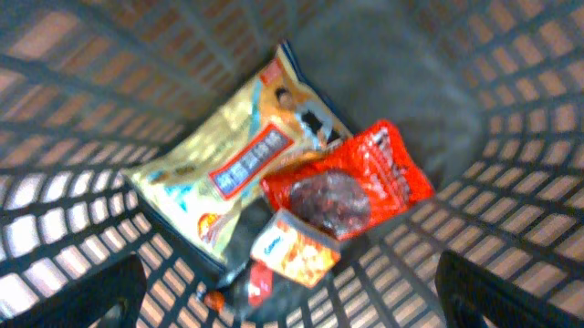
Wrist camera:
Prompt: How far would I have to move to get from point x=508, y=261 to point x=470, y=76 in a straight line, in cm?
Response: 18.4cm

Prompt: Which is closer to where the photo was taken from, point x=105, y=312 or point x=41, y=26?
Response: point x=105, y=312

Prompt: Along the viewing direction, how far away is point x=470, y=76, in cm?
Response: 29.7cm

